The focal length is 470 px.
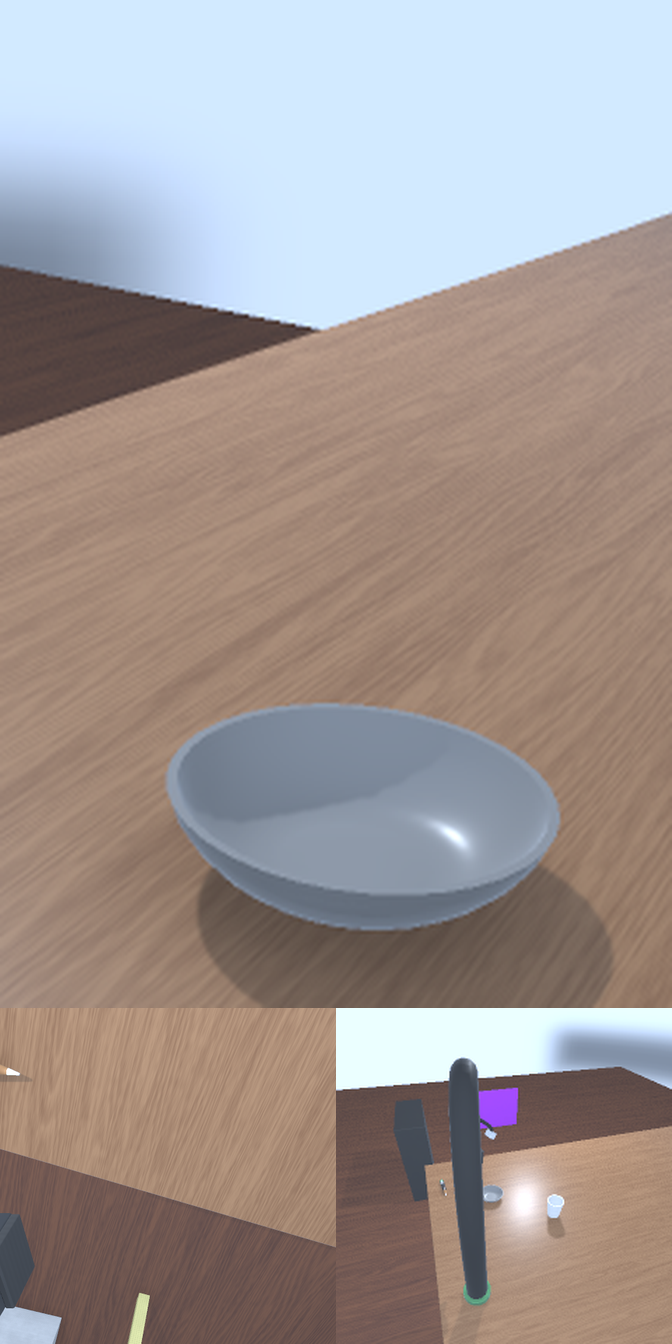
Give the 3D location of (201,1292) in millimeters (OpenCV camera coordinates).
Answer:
(136, 465, 1858)

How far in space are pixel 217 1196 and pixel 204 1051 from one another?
0.460 feet

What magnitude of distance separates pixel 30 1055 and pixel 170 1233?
136.0 cm

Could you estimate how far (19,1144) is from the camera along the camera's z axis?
0.426m

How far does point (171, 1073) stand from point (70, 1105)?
0.090 m

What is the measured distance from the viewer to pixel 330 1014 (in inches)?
13.01

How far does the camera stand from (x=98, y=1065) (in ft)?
1.229

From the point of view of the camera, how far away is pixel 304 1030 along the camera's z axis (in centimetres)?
33.9

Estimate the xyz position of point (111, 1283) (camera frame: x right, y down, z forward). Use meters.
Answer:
(-0.220, 0.424, 1.876)

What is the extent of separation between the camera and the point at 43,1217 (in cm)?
171.4

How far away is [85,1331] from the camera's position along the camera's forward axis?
2066 millimetres

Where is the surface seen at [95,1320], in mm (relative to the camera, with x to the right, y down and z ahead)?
(-303, 611, 2016)

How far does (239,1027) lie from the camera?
1.129 feet

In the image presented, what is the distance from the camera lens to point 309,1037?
0.341 m

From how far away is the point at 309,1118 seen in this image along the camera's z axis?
37.9 centimetres
